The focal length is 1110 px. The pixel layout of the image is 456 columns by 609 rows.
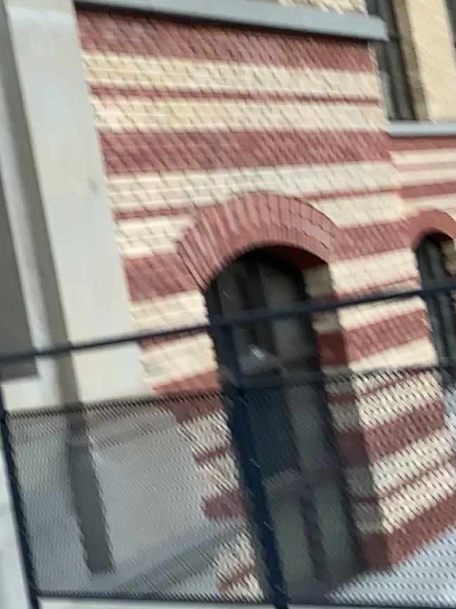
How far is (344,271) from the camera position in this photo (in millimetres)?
3281

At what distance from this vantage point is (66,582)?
399cm

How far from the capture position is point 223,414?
11.5 feet

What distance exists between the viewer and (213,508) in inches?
142

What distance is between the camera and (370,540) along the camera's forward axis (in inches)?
131

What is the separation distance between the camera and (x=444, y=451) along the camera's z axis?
123 inches

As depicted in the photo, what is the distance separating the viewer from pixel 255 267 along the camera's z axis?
3.38m

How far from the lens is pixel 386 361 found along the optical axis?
3.20m
